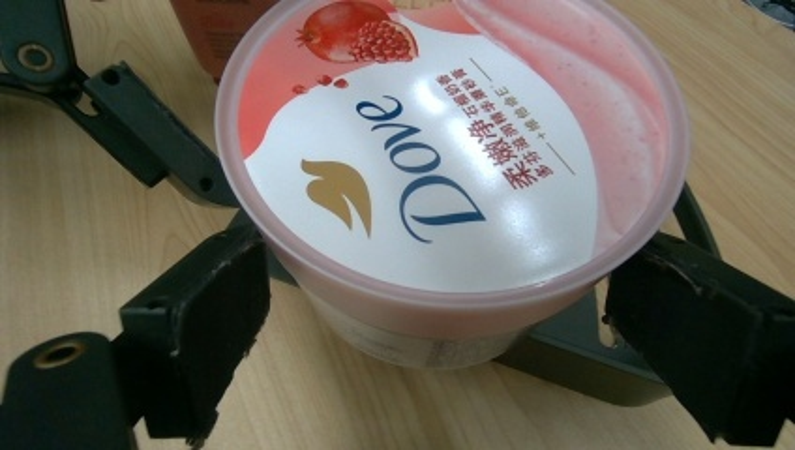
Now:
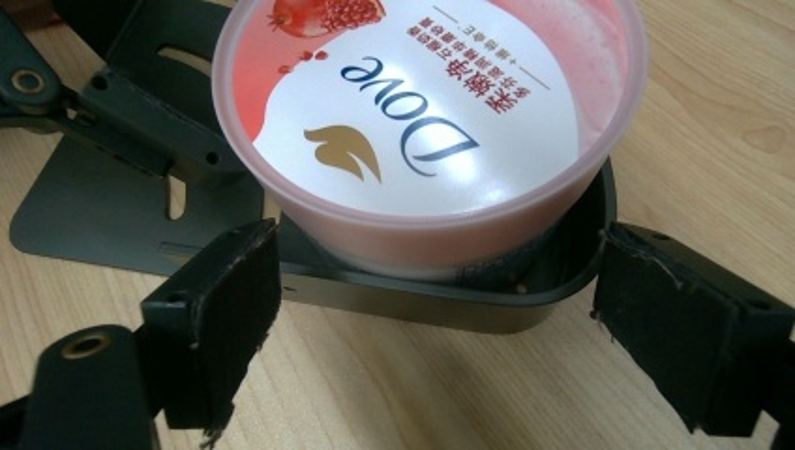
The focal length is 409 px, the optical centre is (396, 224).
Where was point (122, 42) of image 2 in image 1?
hidden
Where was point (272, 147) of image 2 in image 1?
moved
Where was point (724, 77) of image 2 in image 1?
out of view
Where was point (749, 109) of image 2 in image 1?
out of view
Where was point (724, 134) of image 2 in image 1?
out of view
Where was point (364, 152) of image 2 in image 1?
moved
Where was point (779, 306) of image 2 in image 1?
on the gripper
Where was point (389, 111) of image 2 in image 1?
moved
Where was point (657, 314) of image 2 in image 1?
on the gripper
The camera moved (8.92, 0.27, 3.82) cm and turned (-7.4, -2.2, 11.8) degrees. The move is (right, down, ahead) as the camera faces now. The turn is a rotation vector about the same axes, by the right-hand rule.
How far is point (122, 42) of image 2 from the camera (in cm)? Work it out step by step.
Same point in image 1: hidden, so can't triangulate
Estimated depth ≈ 20.7 cm
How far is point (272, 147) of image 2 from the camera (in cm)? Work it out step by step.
Same point in image 1: it moved, so can't triangulate
Estimated depth ≈ 8.6 cm
